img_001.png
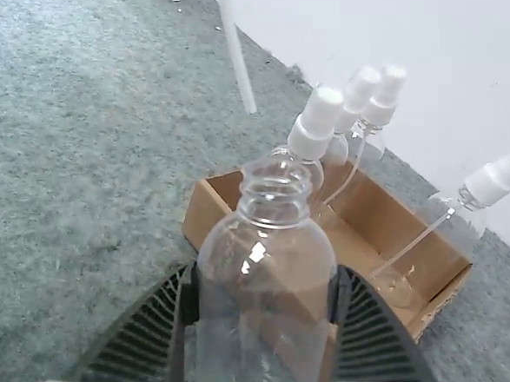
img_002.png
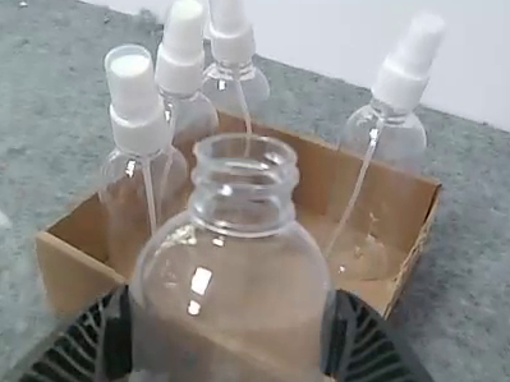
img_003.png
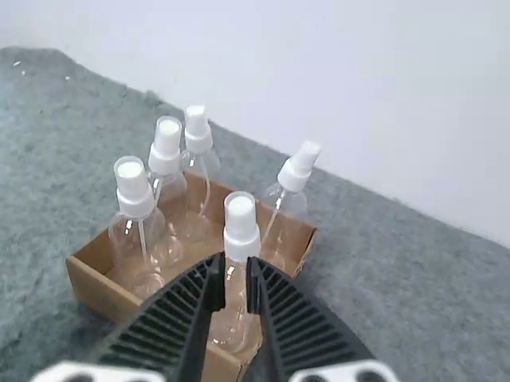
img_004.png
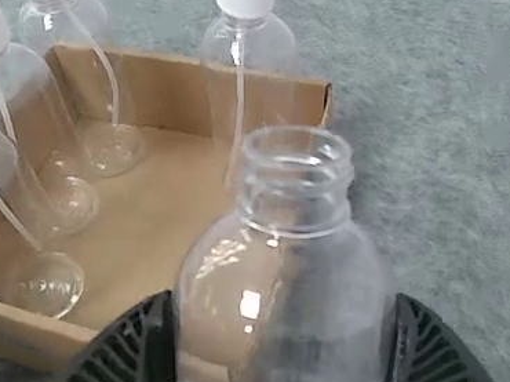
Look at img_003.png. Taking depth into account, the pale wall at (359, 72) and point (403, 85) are 6.1 centimeters apart.
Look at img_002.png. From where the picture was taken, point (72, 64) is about 50.6 centimeters away.
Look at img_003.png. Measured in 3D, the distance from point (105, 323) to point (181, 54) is 44.7 centimeters.
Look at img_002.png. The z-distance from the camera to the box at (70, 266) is 26.7 centimeters.
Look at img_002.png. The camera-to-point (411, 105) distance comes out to 26.7 centimeters.
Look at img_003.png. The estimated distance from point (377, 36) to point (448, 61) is 9.1 centimeters.
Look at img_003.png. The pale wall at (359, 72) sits 49.1 centimeters from the camera.
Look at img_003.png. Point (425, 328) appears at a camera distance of 39.7 centimeters.
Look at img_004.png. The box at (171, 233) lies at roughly 30.9 centimeters from the camera.
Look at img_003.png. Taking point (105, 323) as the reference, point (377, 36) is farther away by 11.6 centimeters.
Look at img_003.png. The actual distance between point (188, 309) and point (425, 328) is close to 37.7 centimeters.
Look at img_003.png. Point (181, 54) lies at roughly 61.0 centimeters from the camera.
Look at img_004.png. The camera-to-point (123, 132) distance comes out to 34.5 centimeters.
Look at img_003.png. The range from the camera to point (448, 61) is 43.9 centimeters.
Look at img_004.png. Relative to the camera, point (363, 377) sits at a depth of 12.2 centimeters.
